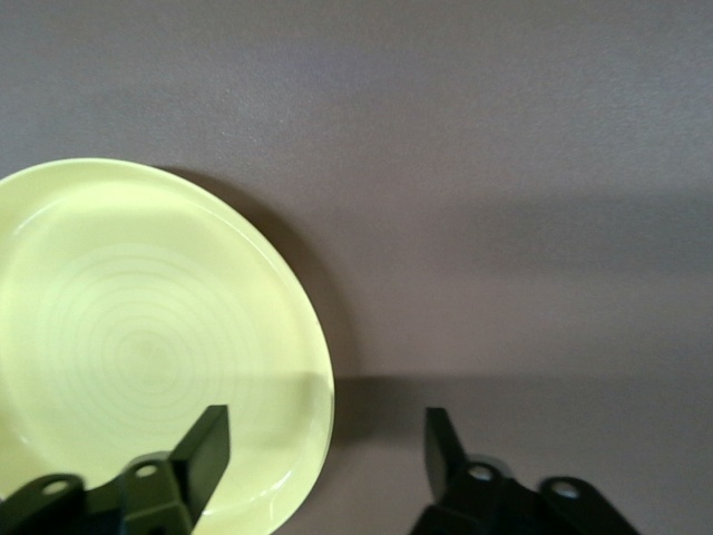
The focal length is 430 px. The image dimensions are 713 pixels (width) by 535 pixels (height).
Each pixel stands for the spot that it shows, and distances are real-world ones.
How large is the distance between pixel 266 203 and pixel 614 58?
138 millimetres

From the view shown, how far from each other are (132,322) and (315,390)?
8.6 centimetres

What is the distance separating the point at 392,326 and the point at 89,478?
0.554 feet

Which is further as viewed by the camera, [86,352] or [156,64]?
[86,352]

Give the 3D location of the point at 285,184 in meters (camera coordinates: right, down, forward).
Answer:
(-0.029, -0.034, 0.172)

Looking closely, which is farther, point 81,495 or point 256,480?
point 256,480

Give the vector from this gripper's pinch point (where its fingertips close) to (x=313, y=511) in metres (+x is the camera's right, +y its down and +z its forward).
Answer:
(-0.011, 0.055, 0.039)

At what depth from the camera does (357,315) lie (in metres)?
0.180

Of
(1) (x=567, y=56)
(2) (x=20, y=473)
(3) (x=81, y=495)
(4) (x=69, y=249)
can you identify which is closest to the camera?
(3) (x=81, y=495)

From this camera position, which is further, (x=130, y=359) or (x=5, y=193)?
(x=130, y=359)

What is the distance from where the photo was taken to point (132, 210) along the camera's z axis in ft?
0.570

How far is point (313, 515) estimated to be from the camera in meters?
0.203

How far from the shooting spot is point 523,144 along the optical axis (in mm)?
159

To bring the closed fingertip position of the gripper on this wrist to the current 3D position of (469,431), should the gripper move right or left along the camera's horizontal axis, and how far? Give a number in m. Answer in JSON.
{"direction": "right", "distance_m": 0.058}

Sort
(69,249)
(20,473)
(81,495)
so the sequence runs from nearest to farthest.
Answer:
(81,495), (69,249), (20,473)

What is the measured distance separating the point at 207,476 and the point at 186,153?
0.121 m

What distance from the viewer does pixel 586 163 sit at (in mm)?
158

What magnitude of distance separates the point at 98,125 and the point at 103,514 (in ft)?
0.482

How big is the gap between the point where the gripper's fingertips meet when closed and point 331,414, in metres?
0.010

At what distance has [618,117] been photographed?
15.4cm

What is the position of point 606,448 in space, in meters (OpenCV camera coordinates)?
(0.103, 0.075, 0.179)

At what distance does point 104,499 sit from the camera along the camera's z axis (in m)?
0.107

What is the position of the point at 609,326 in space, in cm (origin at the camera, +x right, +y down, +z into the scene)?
(9.9, 2.2, 16.9)

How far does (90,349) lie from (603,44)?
0.790 feet

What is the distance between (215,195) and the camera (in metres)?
0.177

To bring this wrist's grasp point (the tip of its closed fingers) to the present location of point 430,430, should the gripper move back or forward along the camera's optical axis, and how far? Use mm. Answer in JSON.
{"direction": "back", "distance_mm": 27}

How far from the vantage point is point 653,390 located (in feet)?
0.563
